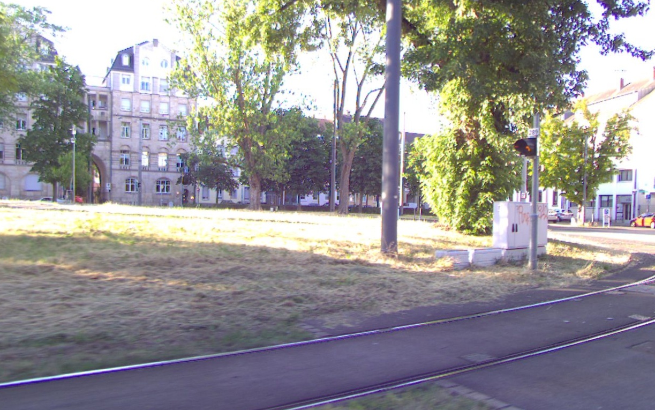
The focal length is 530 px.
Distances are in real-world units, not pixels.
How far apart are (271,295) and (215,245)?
357 cm

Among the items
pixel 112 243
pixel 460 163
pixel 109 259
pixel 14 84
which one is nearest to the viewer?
pixel 109 259

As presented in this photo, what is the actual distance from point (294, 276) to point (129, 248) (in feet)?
10.0

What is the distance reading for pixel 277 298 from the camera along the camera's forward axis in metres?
6.98

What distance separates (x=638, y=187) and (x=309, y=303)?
6085 centimetres

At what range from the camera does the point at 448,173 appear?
17.2 m

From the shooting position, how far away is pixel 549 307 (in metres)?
7.79

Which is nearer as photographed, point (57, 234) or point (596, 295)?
point (596, 295)

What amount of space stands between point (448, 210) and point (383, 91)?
6628 mm

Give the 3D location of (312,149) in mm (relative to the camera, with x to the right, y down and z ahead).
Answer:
(-1948, -6522, 65249)

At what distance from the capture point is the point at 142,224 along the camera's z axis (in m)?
12.7

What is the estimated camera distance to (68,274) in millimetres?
7121

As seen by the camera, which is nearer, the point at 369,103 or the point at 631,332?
the point at 631,332

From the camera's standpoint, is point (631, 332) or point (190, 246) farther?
point (190, 246)

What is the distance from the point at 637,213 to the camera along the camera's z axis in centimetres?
5429

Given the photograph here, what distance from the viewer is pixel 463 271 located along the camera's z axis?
1010 cm

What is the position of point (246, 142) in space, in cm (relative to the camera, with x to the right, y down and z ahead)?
(-626, -461, 4043)

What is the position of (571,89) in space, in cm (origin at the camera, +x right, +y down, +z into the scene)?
(654, -299, 1479)

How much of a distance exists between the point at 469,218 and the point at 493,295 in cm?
833

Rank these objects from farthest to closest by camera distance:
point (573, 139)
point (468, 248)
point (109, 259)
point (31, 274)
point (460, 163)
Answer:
point (573, 139), point (460, 163), point (468, 248), point (109, 259), point (31, 274)

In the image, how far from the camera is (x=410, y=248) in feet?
41.1

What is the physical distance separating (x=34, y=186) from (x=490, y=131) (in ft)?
248

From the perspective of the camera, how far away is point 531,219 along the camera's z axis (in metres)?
11.4
